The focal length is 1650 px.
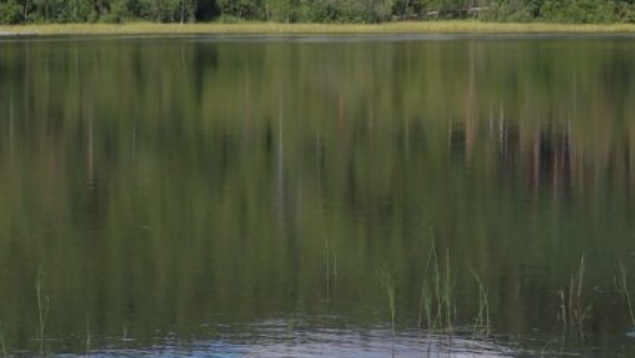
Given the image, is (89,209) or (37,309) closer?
(37,309)

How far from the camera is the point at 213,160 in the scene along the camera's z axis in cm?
3342

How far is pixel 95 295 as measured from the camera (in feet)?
63.4

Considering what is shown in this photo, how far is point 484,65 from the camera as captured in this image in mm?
67764

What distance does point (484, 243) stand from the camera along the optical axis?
74.5 feet

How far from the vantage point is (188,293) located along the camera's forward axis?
19.4m

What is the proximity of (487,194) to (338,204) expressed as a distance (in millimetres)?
2665

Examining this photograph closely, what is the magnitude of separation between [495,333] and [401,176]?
13.4 m

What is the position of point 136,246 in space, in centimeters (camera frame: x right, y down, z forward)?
(-249, 93, 2282)

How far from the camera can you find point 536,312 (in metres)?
18.1

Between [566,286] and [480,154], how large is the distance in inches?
565

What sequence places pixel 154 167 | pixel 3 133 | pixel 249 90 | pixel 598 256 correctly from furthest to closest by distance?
pixel 249 90
pixel 3 133
pixel 154 167
pixel 598 256

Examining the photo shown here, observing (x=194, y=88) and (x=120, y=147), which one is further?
(x=194, y=88)

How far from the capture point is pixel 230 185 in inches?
1161

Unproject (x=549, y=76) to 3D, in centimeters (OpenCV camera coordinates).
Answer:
(844, -373, 5994)

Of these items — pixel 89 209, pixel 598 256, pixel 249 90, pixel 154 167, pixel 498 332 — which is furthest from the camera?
pixel 249 90

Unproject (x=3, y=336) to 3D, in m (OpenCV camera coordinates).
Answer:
(-3.15, 1.58, 16.63)

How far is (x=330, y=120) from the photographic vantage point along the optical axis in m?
41.7

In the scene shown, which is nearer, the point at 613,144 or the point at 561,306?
the point at 561,306

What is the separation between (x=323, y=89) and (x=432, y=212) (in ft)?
90.1

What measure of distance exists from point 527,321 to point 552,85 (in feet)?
124

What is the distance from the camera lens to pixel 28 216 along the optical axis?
2584 centimetres

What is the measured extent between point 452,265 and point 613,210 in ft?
18.7
